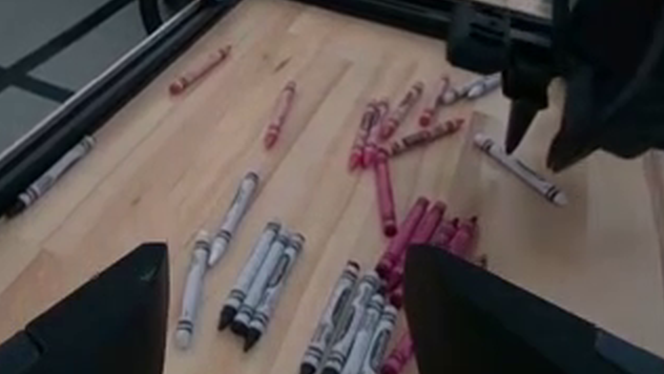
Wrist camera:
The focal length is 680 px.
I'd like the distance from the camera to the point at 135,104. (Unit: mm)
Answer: 510 millimetres
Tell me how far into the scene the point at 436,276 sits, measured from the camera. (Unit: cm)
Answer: 9.7 centimetres
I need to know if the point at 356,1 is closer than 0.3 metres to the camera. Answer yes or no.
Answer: no
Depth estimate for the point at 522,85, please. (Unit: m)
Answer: 0.441 metres
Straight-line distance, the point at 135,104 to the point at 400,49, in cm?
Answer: 26.5 centimetres
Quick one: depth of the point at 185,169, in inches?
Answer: 18.1 inches
